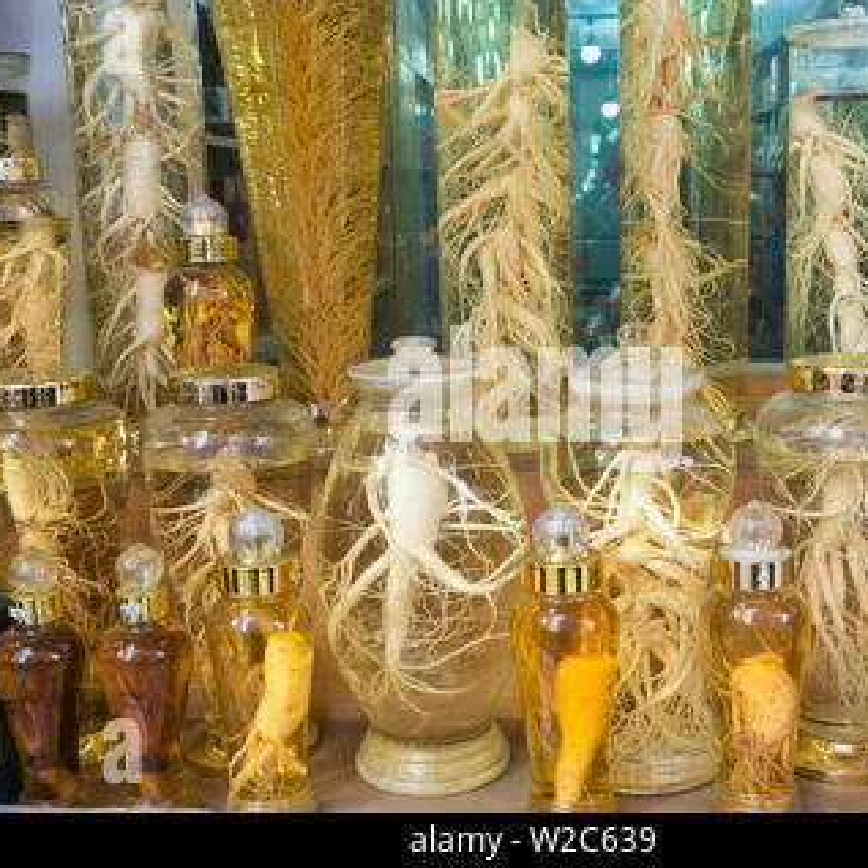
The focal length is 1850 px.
The bulbous glass jar at x=418, y=574 — how wide is it in reality (meters)? Answer in a sentence.
Answer:
Width-wise, the bulbous glass jar at x=418, y=574 comes in at 0.16 metres.
Test: the preserved root specimen at x=509, y=200 width greater than 0.25 metres? (Y/N)
Answer:
N
Next: overall length of the preserved root specimen at x=509, y=200. In meters, please. Answer in a sentence.
Answer:
The true length of the preserved root specimen at x=509, y=200, not its pixel size, is 0.34 metres.
Quick question, how long is the ginseng root at x=277, y=721 (meters)? Answer in a sentence.
Answer:
Taking its longest dimension, the ginseng root at x=277, y=721 measures about 0.14 metres.
To pick up the ginseng root at x=277, y=721, how wide is it across (meters)? Answer in a sentence.
Answer:
To grasp the ginseng root at x=277, y=721, the gripper must open about 0.04 metres.
Length of the bulbous glass jar at x=418, y=574 (longest side) (meters)? Answer in a sentence.
Answer:
In the real world, the longest dimension of the bulbous glass jar at x=418, y=574 is about 0.38 metres.
I'd like the distance from the camera to the ginseng root at x=277, y=721. In meters, please. Answer in a sentence.
Answer:
Seen from the camera, the ginseng root at x=277, y=721 lies at a depth of 1.51 metres.
